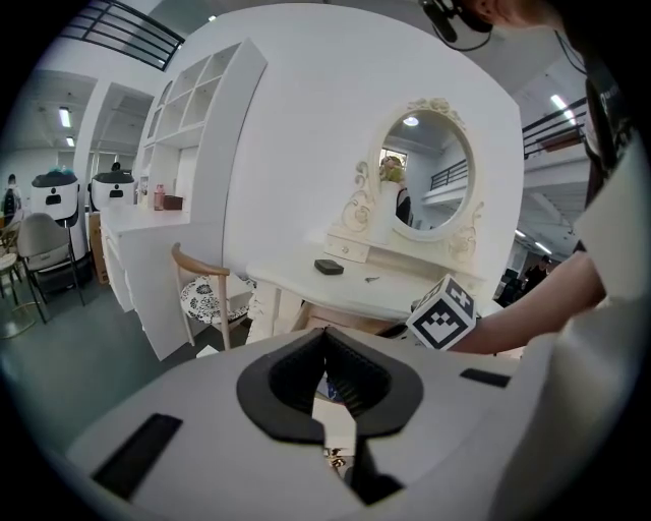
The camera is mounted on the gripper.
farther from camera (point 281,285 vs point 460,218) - point 460,218
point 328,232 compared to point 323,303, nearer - point 323,303
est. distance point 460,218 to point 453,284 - 24.7 in
